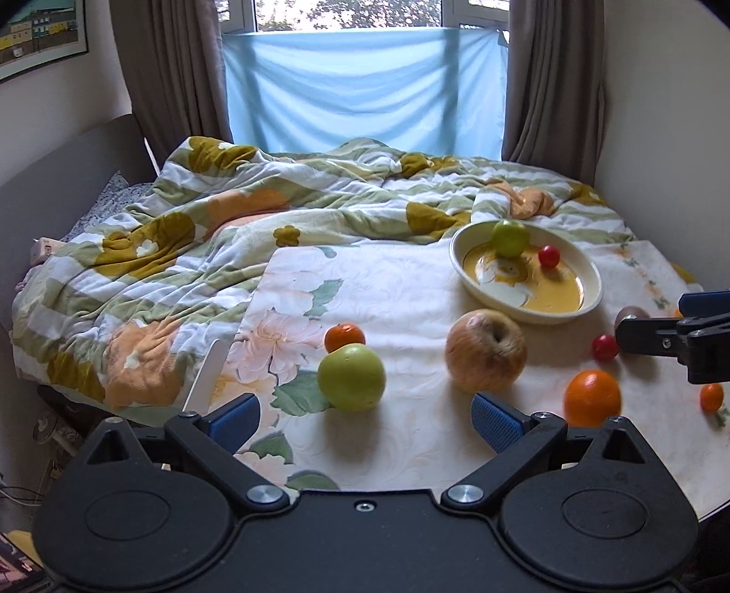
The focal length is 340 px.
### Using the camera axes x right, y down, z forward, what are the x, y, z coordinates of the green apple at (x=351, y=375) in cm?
[-1.1, 4.2, 24.9]

